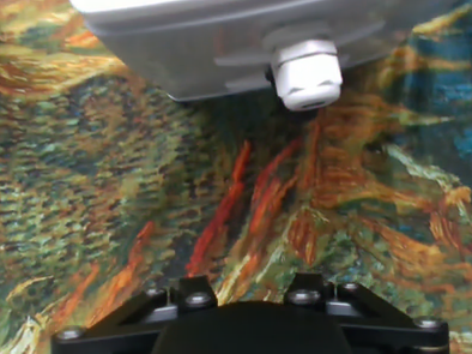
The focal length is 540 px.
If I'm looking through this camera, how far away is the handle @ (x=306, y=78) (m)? approximately 0.225 meters
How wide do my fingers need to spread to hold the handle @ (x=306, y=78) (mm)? approximately 28 millimeters
